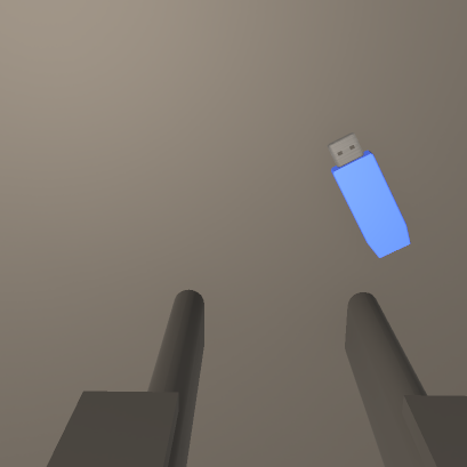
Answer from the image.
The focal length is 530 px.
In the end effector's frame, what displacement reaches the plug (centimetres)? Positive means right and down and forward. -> +3, -4, +0
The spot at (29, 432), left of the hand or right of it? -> left
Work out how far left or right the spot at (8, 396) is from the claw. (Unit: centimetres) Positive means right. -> -9
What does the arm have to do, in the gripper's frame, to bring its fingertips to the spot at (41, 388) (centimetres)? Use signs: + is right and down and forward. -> -8, +3, +1
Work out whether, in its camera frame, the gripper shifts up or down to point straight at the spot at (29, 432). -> down
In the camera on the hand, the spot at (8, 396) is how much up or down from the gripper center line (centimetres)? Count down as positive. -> +3
